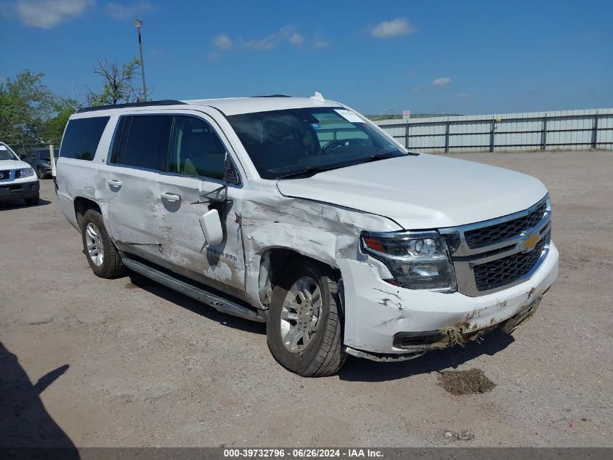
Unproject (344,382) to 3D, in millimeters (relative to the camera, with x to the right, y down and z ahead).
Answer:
(278, 1113, 4098)

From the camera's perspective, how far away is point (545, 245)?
4261mm

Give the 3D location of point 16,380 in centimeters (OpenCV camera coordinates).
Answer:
(-224, 116, 433)

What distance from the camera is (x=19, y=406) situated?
3.92 meters

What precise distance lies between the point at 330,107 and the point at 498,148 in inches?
1028

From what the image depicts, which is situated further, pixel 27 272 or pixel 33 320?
pixel 27 272

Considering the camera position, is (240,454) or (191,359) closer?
(240,454)

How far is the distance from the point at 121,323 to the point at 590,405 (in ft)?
13.3

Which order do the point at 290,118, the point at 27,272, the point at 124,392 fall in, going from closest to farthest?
the point at 124,392
the point at 290,118
the point at 27,272

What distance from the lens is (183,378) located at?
13.9 feet

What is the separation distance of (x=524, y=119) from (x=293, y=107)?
26237 millimetres

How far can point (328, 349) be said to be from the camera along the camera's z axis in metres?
3.86

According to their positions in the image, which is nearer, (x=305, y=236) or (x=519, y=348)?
(x=305, y=236)

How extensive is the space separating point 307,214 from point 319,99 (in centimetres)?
230

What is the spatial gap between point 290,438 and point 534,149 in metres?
28.0

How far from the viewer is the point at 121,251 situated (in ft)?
20.9

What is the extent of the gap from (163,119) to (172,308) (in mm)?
1924

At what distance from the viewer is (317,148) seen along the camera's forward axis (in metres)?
4.84

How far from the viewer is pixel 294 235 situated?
388 cm

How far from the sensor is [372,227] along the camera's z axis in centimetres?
339

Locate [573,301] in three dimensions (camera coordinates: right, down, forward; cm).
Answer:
(257, 69, 541)

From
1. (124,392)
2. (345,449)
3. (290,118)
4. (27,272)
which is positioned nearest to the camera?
(345,449)

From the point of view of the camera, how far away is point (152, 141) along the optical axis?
18.0 ft
